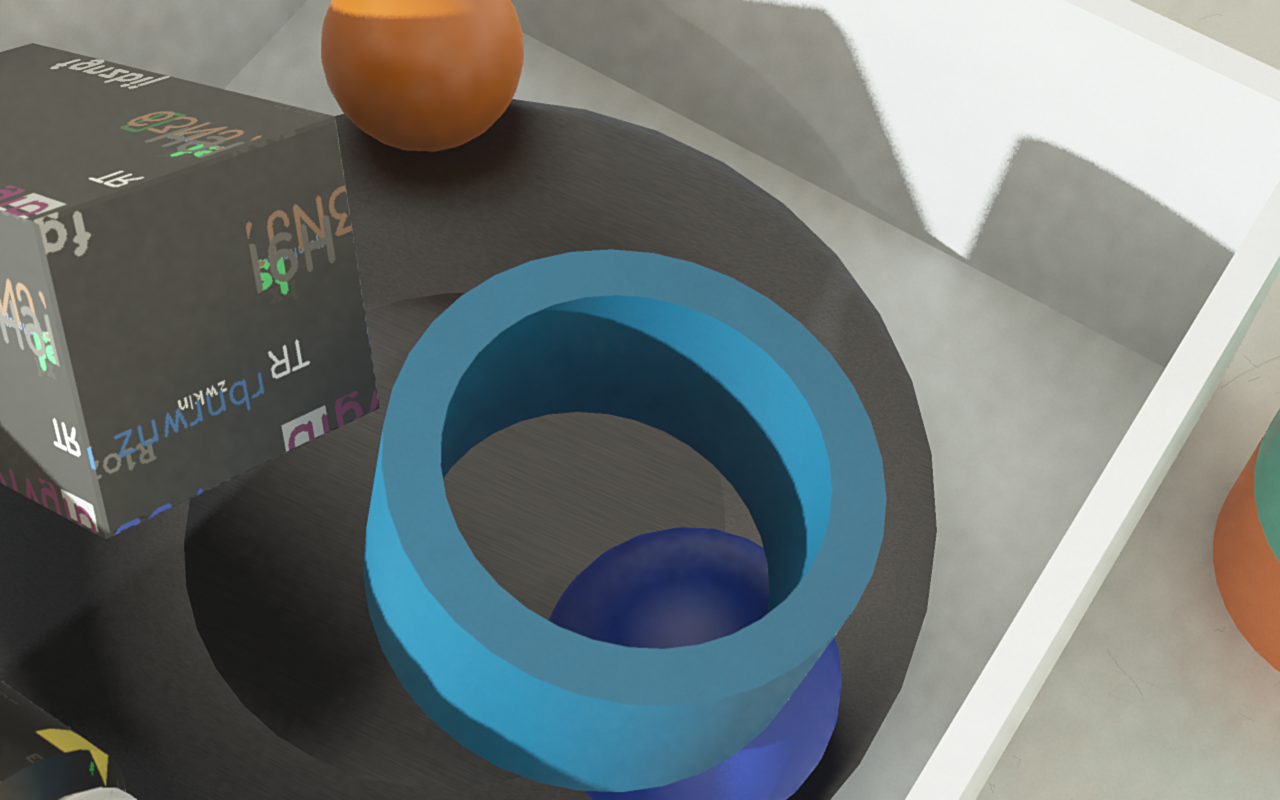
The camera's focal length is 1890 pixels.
Depth estimate for the box at (166, 286), please. Measure in cm. Just the number. -> 36.4
Check if the surface at (789, 333) is closer to camera than the surface at (1099, 360). Answer yes or no. -> yes
Is the ball at (422, 67) more than 80 cm from where the picture was taken? Answer yes or no. -> no
